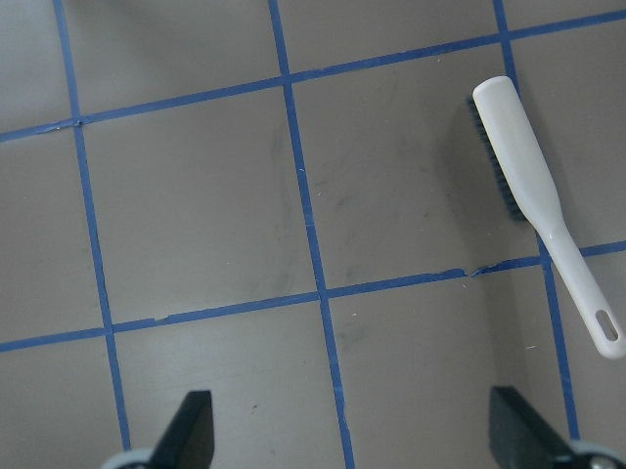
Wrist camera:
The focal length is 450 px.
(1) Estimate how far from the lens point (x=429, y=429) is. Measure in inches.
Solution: About 19 inches
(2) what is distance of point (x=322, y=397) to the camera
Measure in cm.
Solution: About 49 centimetres
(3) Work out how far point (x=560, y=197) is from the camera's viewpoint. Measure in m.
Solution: About 0.47 metres
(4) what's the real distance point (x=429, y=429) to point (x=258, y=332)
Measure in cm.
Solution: About 21 centimetres
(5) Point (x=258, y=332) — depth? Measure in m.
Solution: About 0.50 metres
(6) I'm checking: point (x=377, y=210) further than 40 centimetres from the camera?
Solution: Yes
